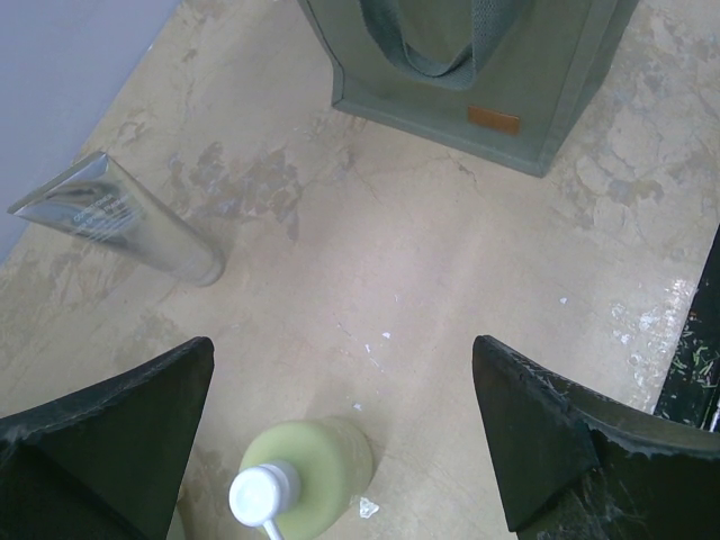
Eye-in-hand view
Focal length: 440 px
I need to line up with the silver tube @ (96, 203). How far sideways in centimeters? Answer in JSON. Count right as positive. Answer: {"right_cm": -18.8}
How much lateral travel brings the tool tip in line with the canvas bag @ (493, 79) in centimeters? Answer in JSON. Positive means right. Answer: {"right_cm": 11.5}
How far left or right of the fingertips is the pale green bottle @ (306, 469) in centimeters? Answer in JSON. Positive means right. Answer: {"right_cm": -2.9}
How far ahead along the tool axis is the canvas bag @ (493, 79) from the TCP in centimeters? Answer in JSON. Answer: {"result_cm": 27.6}
